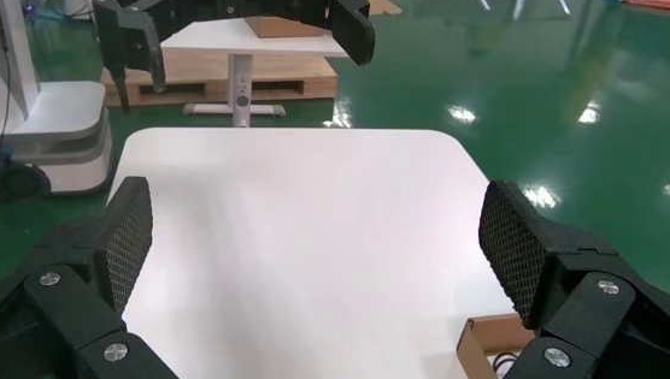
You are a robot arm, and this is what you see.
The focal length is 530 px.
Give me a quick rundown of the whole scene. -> A white tabletop with rounded corners fills the middle of the view, with black gripper fingers on both sides and an open cardboard box at the lower right. Behind it are another white table, a wooden pallet, part of a white machine base and another black gripper at the top. The floor is shiny green and reflects the overhead lights.
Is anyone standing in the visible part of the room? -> No, nobody's in view.
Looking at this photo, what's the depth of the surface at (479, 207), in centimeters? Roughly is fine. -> 77
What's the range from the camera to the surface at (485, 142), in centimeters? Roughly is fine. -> 247
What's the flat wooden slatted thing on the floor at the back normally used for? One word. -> Shipping
